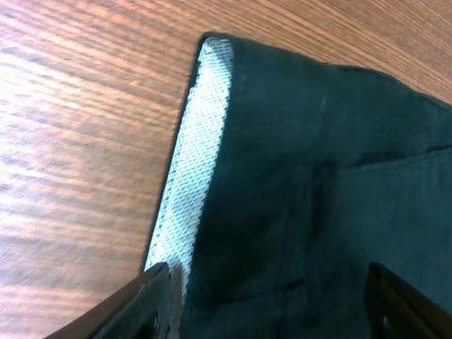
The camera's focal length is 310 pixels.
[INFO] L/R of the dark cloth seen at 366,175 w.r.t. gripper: right
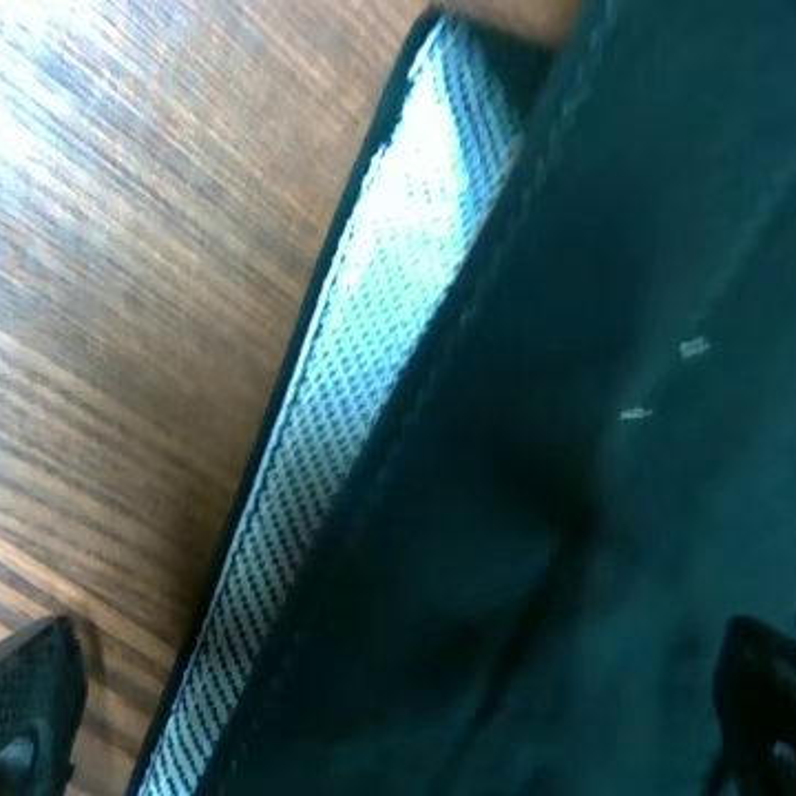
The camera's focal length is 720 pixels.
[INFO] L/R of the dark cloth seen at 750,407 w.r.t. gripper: right
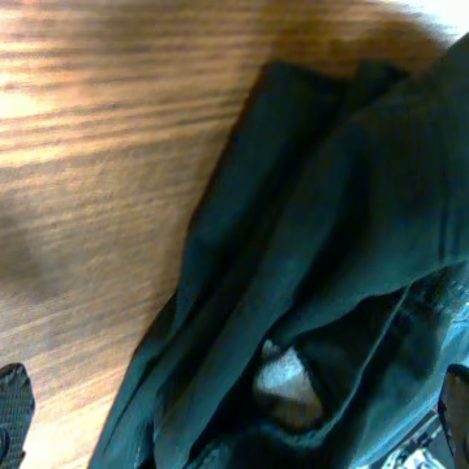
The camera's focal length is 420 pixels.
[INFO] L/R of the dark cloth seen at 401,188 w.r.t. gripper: right
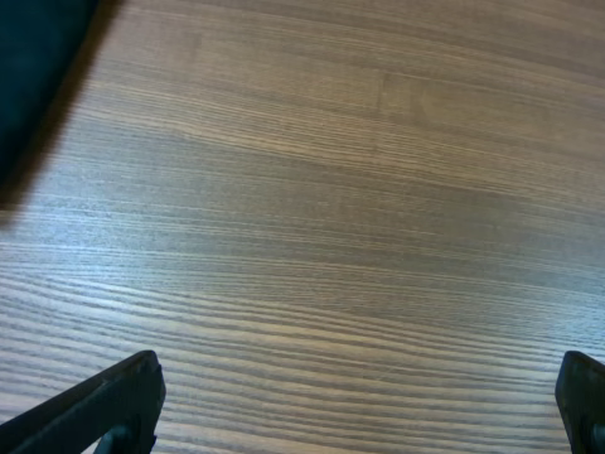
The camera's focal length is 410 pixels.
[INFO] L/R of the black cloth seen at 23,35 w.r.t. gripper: left
